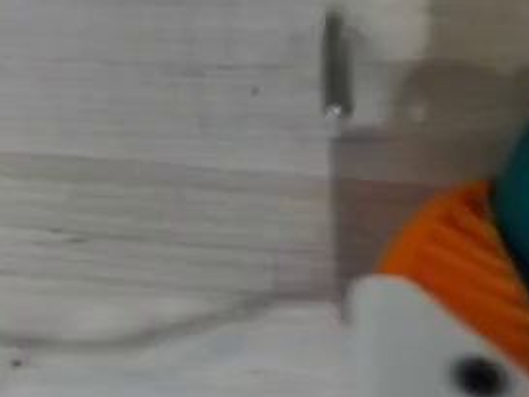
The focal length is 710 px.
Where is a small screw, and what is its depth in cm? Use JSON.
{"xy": [332, 64], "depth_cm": 17.2}
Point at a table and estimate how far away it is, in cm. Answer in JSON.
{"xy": [43, 101], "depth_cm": 17.4}
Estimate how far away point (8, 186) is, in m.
0.18
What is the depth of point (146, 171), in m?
0.18
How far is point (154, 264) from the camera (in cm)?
19.6
